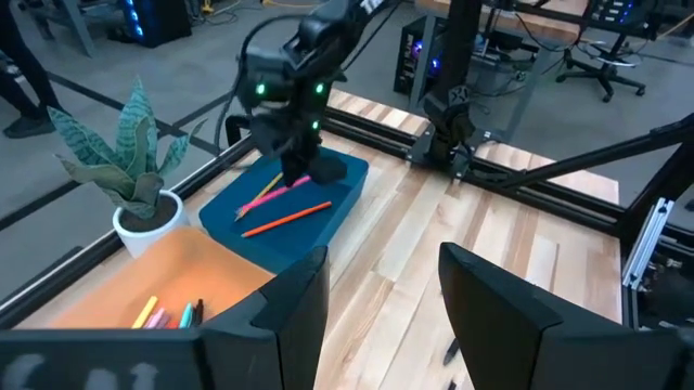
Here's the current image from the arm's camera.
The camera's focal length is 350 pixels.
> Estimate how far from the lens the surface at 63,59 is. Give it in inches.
109 inches
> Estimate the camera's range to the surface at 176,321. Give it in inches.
19 inches
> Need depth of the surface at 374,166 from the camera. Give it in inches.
29 inches
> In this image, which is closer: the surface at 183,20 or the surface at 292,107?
the surface at 292,107
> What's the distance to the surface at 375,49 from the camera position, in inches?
129 inches
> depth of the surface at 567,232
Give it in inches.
25 inches
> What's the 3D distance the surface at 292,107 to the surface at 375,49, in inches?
121 inches
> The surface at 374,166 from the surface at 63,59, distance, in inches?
128 inches
